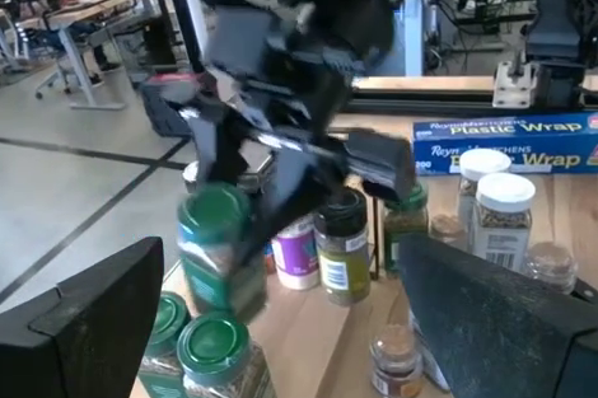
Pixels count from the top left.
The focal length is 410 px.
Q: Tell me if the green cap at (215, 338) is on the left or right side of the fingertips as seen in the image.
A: left
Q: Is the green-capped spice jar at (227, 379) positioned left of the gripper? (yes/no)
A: yes
